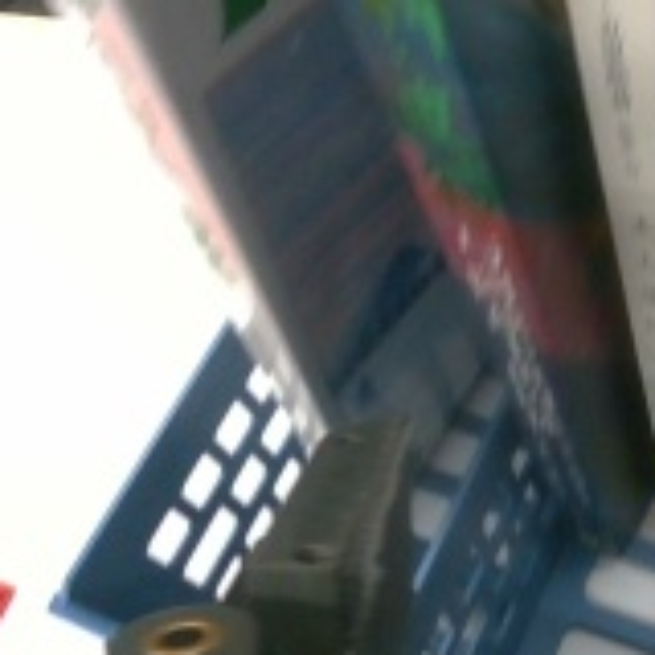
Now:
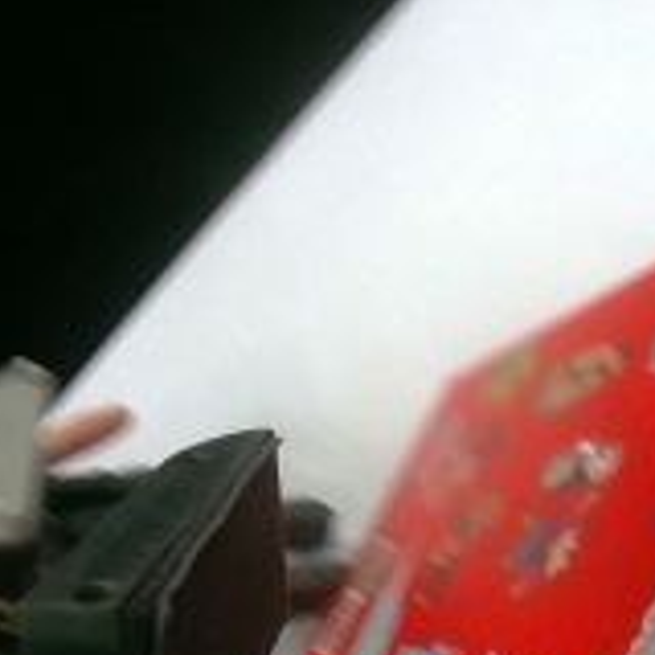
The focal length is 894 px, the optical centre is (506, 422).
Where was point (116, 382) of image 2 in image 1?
out of view
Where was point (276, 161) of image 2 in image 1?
out of view
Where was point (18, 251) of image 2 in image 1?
out of view
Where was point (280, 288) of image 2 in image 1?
out of view
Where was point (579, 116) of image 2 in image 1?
out of view
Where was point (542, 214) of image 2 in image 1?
out of view
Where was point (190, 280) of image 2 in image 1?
out of view
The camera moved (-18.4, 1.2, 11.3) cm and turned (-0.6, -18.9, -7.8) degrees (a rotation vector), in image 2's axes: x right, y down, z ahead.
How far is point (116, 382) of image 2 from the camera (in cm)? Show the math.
Same point in image 1: out of view, so can't triangulate
Estimated depth ~ 45.2 cm
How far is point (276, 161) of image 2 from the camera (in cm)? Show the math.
Same point in image 1: out of view, so can't triangulate
Estimated depth ~ 49.5 cm
